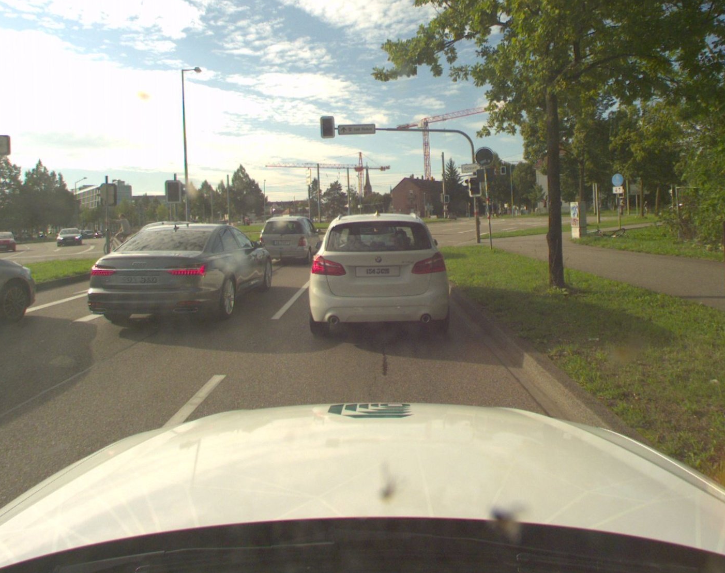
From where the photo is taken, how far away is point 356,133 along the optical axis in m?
22.9

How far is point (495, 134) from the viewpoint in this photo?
9888 millimetres

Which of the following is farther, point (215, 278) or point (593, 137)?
point (593, 137)

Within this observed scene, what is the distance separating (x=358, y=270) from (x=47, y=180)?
86.2 metres

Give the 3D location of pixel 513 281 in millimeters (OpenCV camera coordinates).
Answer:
(2813, -117, 9426)

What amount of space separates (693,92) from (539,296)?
3462 mm

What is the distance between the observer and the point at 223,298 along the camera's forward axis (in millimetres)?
7446

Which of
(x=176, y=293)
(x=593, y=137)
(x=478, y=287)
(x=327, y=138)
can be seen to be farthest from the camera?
(x=593, y=137)

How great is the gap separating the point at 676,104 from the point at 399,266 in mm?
6065

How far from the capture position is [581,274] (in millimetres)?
9499

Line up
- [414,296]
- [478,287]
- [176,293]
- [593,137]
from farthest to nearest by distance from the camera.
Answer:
[593,137] > [478,287] > [176,293] > [414,296]

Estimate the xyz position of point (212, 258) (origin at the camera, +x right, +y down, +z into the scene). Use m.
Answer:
(-2.05, -0.40, 6.91)

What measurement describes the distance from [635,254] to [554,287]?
7.07 metres

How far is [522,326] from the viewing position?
600cm

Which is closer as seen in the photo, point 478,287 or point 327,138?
point 478,287

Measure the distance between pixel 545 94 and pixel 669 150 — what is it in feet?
15.4

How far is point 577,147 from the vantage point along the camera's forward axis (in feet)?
93.9

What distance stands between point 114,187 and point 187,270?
1760cm

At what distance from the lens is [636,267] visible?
35.0 ft

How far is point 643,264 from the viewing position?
1112 cm

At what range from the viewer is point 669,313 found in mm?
6287

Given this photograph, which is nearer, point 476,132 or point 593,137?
point 476,132

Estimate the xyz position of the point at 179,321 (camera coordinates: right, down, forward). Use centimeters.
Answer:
(-246, 44, 691)
